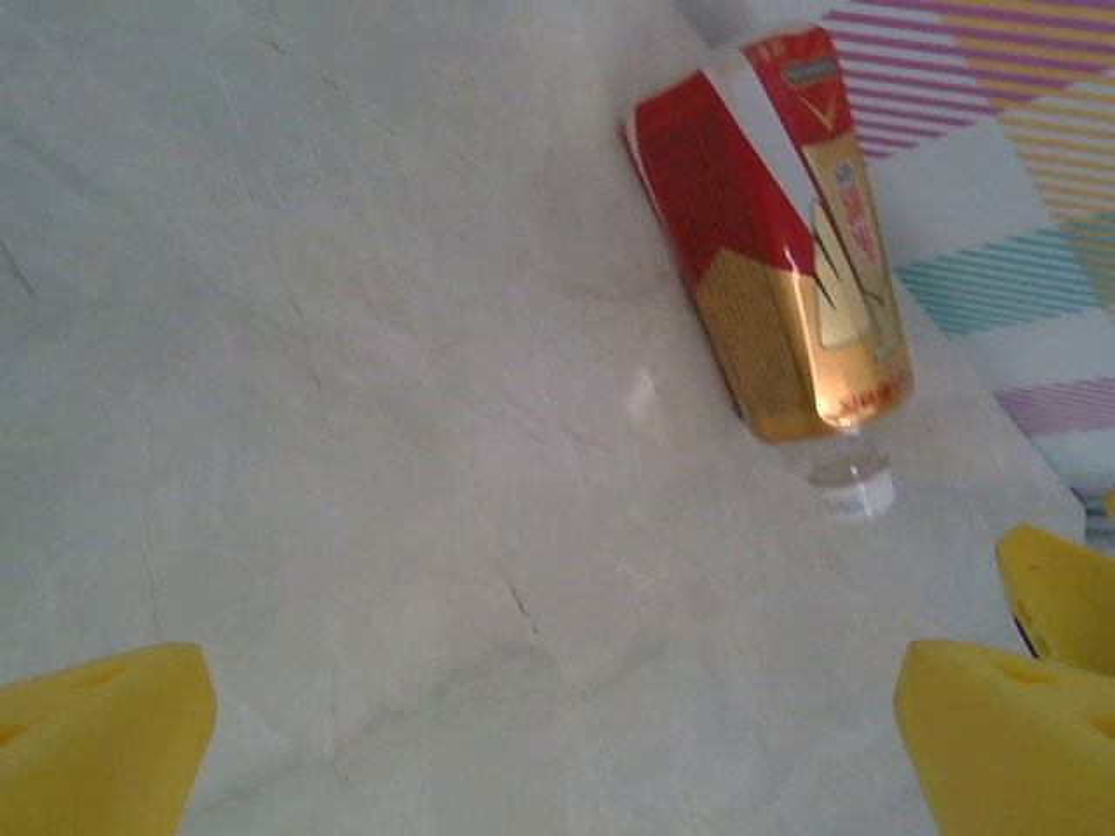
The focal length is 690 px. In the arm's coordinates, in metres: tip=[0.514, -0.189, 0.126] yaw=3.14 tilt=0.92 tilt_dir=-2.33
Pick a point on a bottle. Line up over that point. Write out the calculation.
Bottle: pixel (744, 152)
Spot straight below the gripper: (277, 614)
Gap right in the image ~ 0.120 m
Gap up in the image ~ 0.140 m
Image right, in the arm's axes = (cos(yaw), sin(yaw)) = (cos(3.14), sin(3.14)) = (-1.000, 0.002)
Image up, in the arm's axes = (-sin(yaw), cos(yaw)) = (-0.002, -1.000)
Move = gap right * image right + gap up * image up = 0.120 * (-1.000, 0.002) + 0.140 * (-0.002, -1.000) = (-0.120, -0.140) m
Target = tip + move = (0.514, -0.189) + (-0.120, -0.140) = (0.394, -0.329) m
Length of the move = sqrt((-0.120)**2 + (-0.140)**2) = 0.184 m
Lined up before the move (within 0.02 m)? 0.184 >= 0.02, so no
